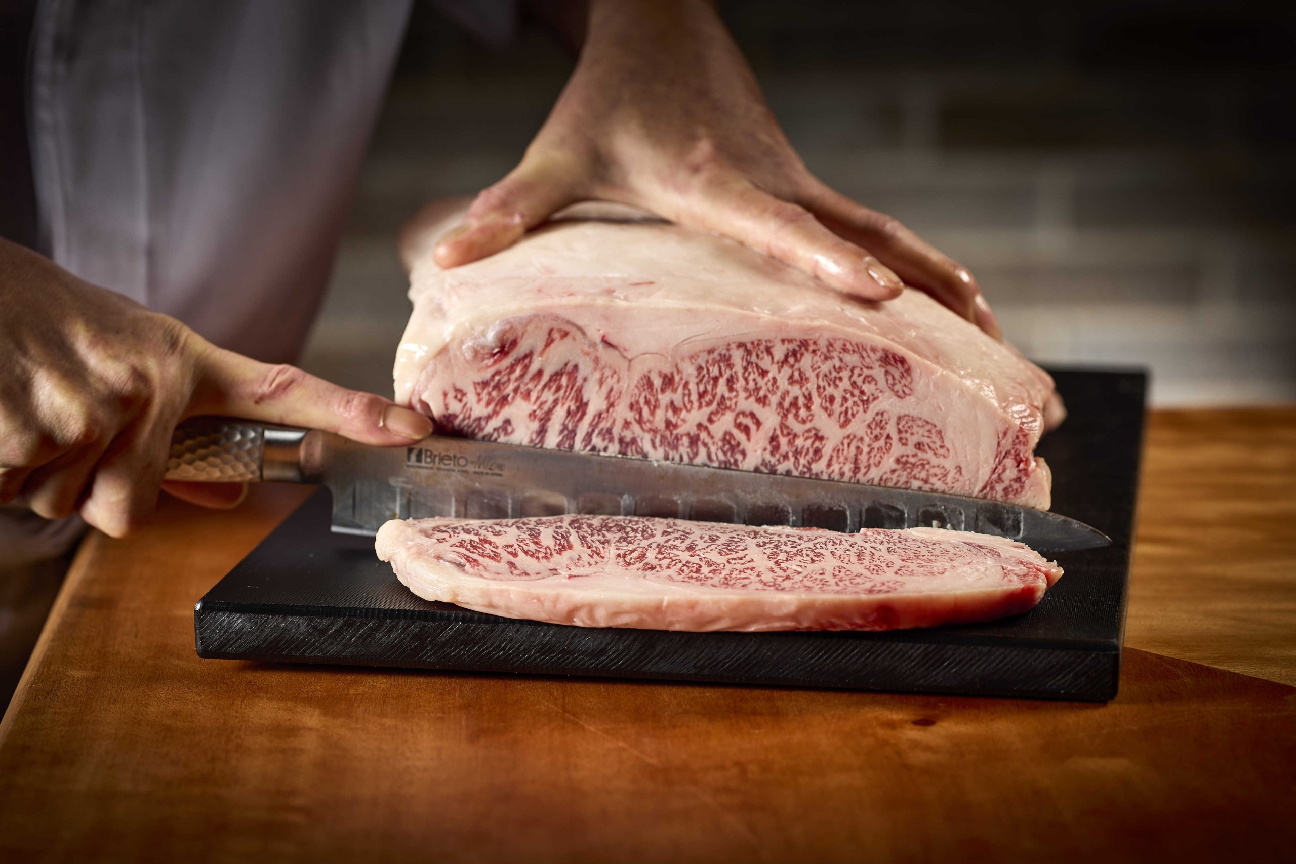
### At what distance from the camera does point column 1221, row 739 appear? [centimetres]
The camera is 46.3 centimetres from point column 1221, row 739.

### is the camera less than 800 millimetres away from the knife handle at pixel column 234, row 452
yes

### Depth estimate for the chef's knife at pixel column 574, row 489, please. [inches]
I'd say 22.0 inches.

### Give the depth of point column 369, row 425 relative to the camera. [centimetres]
54.5 centimetres, roughly.

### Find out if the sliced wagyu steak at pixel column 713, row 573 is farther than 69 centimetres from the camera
no

